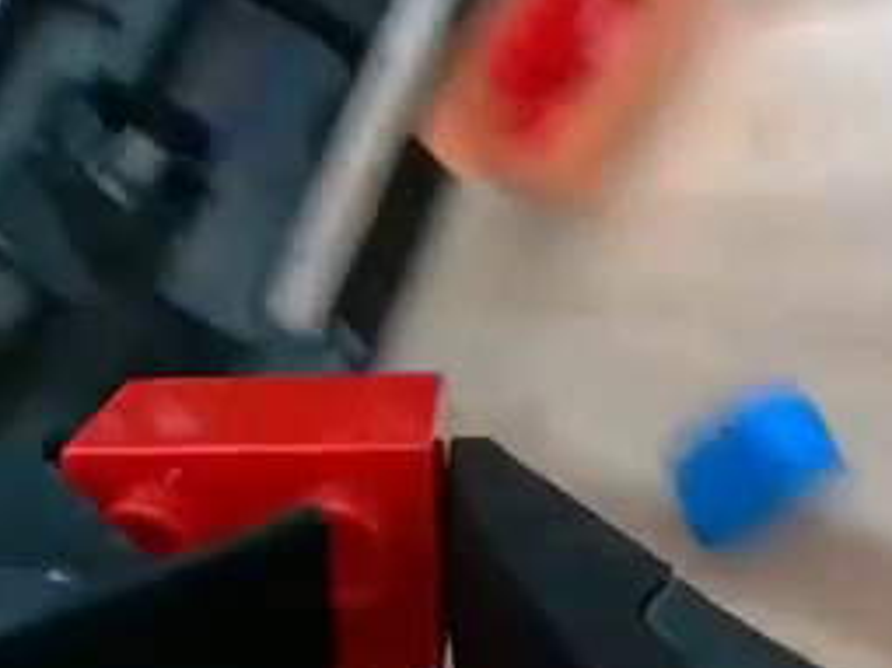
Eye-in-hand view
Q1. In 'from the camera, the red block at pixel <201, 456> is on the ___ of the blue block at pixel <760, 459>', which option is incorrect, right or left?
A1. right

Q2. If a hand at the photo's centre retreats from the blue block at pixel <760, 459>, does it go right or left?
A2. left

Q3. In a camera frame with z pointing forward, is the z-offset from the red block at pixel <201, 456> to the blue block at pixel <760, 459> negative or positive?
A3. positive

